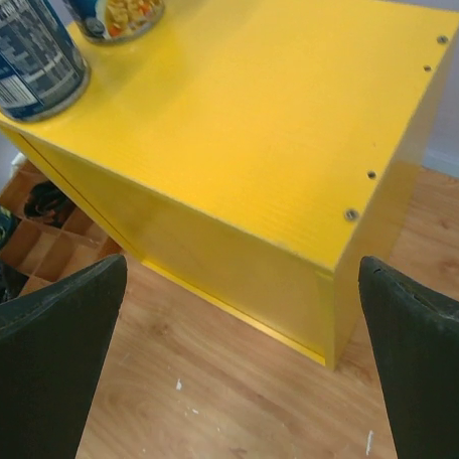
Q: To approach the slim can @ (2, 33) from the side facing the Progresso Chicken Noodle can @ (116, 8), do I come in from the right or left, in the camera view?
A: right
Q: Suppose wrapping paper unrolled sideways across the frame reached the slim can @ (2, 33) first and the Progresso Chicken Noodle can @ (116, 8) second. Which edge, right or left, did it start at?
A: left
